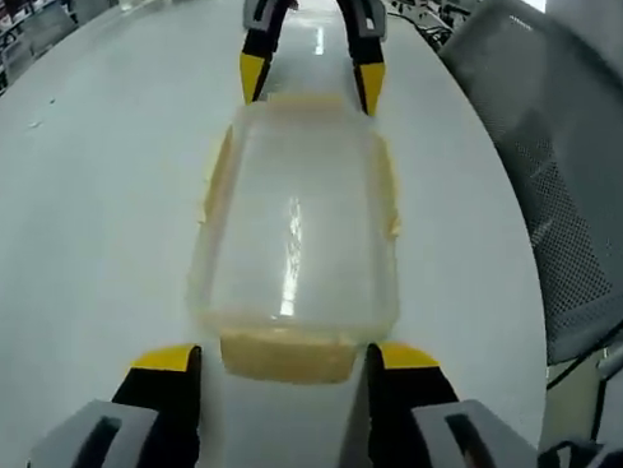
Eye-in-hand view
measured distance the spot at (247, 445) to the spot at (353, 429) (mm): 53
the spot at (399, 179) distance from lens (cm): 17.8
